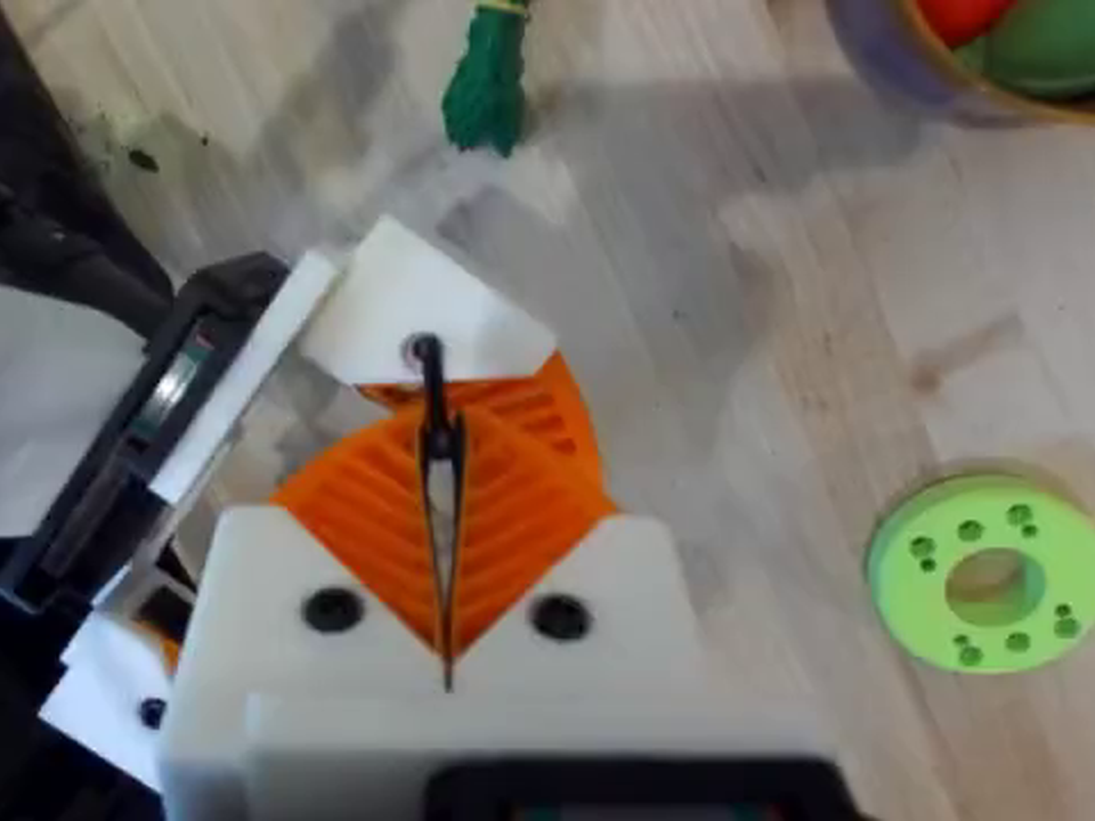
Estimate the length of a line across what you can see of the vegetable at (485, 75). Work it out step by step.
Actual span ~ 2.7 cm
Edges: (452, 74), (520, 77)
Span in pixels = sqrt((520 - 452)**2 + (77 - 74)**2) = 68 px
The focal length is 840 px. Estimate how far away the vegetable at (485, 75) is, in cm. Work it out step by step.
Distance = focal length * actual span / span in pixels = 840 * 2.7 / 68 = 33.4 cm
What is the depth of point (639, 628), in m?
0.133
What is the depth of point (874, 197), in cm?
33.1
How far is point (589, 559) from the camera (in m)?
0.150
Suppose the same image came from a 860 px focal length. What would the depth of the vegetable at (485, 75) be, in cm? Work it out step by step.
Distance = focal length * actual span / span in pixels = 860 * 2.7 / 68 = 34.1 cm
